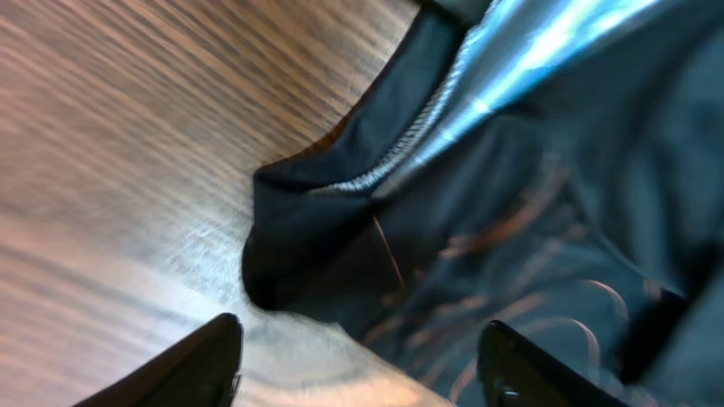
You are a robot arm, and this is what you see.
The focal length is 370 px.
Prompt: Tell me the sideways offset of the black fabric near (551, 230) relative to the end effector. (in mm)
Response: Right 63 millimetres

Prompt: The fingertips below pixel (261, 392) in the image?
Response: No

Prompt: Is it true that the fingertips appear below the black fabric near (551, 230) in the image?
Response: Yes

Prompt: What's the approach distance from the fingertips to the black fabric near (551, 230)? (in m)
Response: Approx. 0.035 metres

